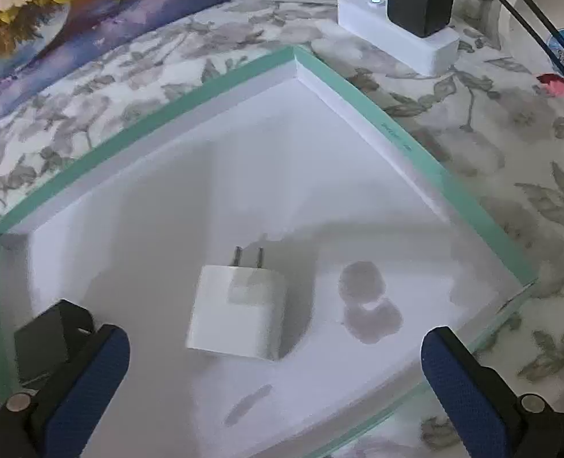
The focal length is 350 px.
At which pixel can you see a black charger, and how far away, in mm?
[46, 345], 157 mm

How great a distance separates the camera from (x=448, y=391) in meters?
0.086

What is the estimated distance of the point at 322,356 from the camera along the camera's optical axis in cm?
16.6

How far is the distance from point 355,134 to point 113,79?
0.864ft

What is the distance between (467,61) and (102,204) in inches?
12.83

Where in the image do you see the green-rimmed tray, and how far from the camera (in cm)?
(146,142), 24.2 cm

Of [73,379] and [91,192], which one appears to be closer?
[73,379]

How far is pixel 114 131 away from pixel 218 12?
0.200 m

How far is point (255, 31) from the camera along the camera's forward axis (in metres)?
0.315

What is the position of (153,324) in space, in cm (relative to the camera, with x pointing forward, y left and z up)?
(18.6, 7.3, -5.5)

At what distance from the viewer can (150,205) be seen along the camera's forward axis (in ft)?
0.743

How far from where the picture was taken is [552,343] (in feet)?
0.480

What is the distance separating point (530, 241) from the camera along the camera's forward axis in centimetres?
17.5

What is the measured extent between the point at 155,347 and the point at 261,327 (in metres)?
0.072

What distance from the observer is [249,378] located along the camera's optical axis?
16.6cm

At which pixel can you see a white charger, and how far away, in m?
(238, 314), 0.154 m

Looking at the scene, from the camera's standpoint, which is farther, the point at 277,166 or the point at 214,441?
the point at 277,166

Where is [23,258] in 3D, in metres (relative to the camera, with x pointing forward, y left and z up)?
(0.225, 0.205, -0.024)

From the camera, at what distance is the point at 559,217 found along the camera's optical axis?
0.585 feet

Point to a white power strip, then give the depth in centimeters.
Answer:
(404,36), 24.4 centimeters

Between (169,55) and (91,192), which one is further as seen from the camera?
(169,55)
